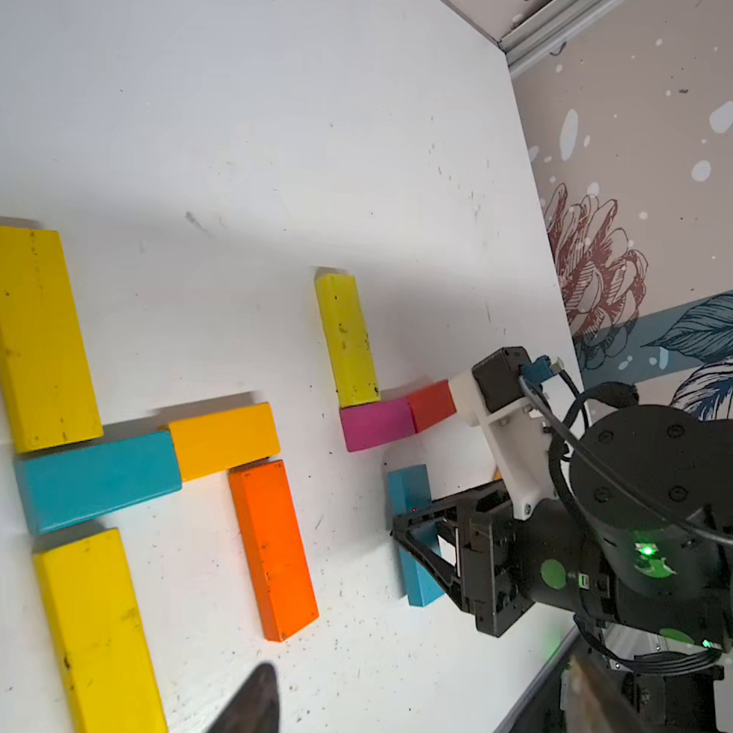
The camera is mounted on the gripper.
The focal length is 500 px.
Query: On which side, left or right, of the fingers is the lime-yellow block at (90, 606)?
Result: left
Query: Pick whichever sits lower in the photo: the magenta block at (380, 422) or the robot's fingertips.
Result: the robot's fingertips
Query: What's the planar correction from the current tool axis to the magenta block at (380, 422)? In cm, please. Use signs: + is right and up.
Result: (-2.8, -9.3)
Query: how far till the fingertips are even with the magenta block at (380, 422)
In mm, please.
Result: 253
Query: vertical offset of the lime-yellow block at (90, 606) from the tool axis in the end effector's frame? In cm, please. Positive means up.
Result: -8.1
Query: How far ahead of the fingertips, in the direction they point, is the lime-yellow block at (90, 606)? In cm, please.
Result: 8.8
